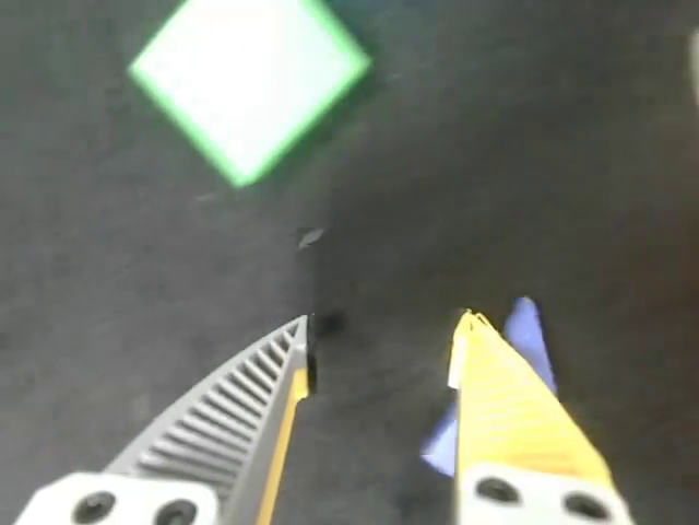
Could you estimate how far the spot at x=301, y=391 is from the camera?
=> 11.1 centimeters
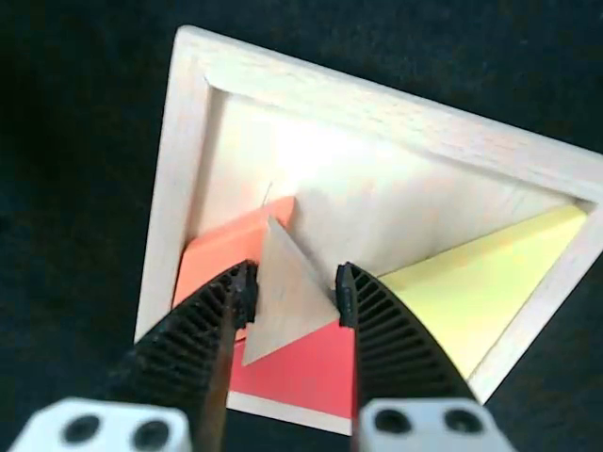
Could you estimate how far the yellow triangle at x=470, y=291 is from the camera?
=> 12.9 centimeters
